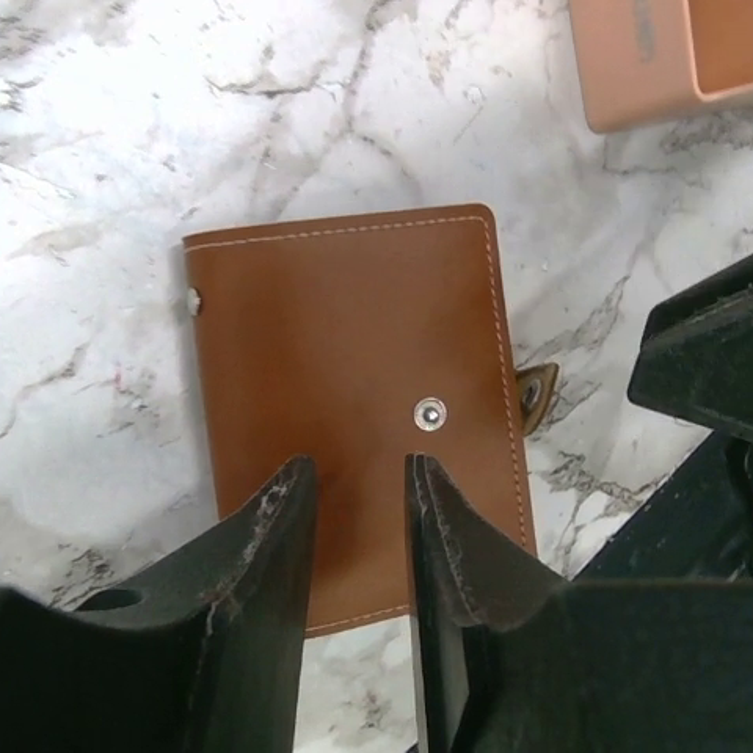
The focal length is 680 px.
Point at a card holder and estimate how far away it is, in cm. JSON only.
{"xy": [355, 364], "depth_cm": 17.0}
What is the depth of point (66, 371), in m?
0.16
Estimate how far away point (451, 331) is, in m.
0.18
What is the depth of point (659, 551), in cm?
27.3
